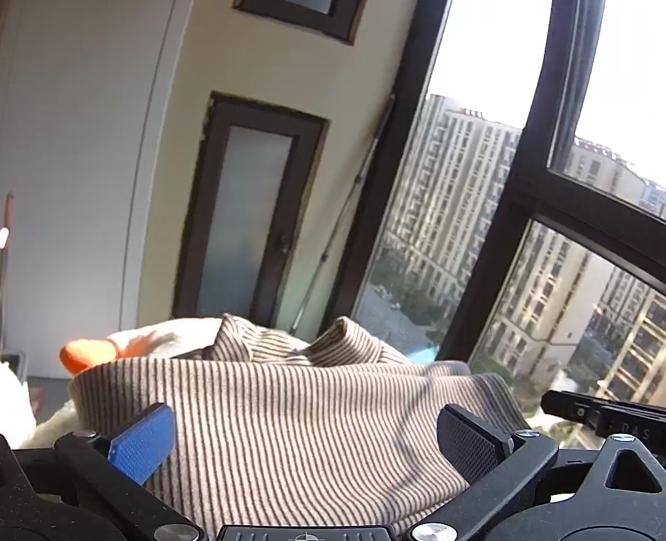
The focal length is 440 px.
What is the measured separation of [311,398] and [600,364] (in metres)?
0.893

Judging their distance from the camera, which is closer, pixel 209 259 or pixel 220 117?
pixel 220 117

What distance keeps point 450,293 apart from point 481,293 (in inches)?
8.13

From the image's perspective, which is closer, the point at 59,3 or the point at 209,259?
the point at 59,3

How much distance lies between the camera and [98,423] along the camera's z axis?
0.169 meters

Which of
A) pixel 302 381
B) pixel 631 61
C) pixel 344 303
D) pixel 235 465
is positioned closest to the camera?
pixel 235 465

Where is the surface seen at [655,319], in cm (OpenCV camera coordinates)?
(67.4, 8.7, 72.6)

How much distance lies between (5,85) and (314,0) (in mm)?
1069

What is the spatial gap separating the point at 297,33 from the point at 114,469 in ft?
5.050

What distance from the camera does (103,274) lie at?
4.623 ft

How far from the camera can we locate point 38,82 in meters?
1.049

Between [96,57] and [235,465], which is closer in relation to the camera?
[235,465]

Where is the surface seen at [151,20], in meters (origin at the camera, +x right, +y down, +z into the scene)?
(-0.547, -0.794, 1.124)

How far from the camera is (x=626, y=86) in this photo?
2.617ft

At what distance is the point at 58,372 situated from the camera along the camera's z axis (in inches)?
58.17

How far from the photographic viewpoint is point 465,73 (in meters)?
1.368

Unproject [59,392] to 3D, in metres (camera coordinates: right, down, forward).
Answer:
(-1.076, 0.469, 1.434)

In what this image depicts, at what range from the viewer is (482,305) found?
3.805 feet

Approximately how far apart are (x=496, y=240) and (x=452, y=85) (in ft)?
2.146

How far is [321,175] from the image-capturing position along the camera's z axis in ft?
5.256

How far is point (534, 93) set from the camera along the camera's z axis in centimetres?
95.4

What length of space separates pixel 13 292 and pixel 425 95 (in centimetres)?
168.2

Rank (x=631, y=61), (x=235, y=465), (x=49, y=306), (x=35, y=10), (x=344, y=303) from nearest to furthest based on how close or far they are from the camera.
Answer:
(x=235, y=465)
(x=631, y=61)
(x=35, y=10)
(x=49, y=306)
(x=344, y=303)
